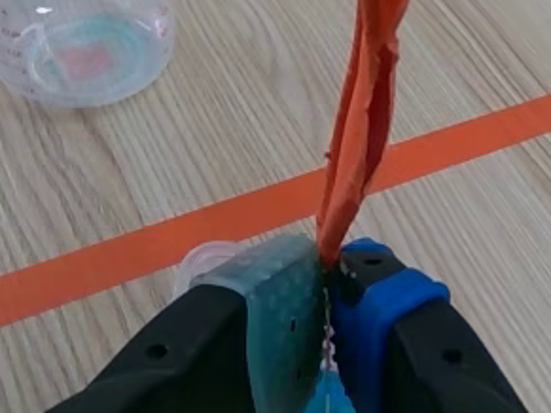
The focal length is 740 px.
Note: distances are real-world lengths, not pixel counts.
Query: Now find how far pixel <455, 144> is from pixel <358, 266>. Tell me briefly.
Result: Roughly 8.7 inches.
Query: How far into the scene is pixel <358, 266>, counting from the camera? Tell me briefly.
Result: Depth: 4.5 inches.
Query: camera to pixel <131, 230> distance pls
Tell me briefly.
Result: Its depth is about 11.5 inches.
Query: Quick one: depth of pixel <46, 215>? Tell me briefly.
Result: Pixel <46, 215> sits about 11.7 inches away.
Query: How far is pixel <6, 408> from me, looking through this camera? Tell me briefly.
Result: Maybe 10.0 inches.
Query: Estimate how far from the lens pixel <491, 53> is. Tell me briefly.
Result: Depth: 14.0 inches.
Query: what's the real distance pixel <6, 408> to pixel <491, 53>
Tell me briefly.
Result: That's roughly 10.2 inches.
